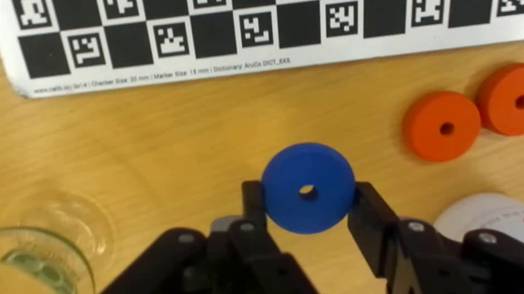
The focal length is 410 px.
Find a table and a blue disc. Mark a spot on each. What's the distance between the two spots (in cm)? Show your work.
Table: at (154, 133), depth: about 21.3 cm
Blue disc: at (290, 189), depth: about 17.2 cm
Difference across the image: about 7.0 cm
Depth difference = 21.3 - 17.2 = 4.1 cm
Total distance = sqrt(difference across the image^2 + depth difference^2) = sqrt(7.0^2 + 4.1^2) = 8.1 cm
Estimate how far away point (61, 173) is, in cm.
21.9
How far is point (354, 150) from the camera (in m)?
0.218
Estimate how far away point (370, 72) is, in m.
0.205
